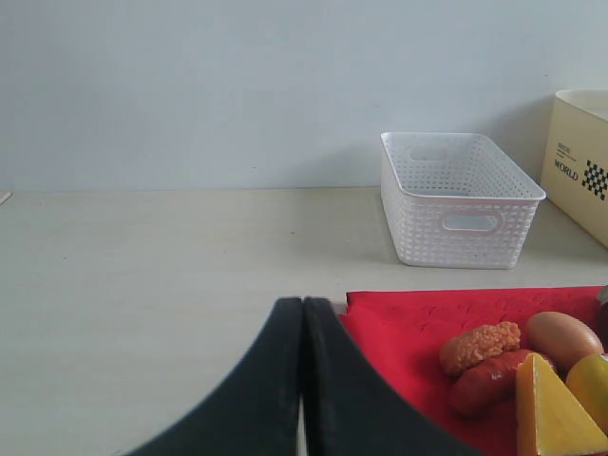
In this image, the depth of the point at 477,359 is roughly 355 millimetres.
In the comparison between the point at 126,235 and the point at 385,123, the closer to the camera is the point at 126,235.
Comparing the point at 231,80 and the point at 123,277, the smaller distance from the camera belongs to the point at 123,277.
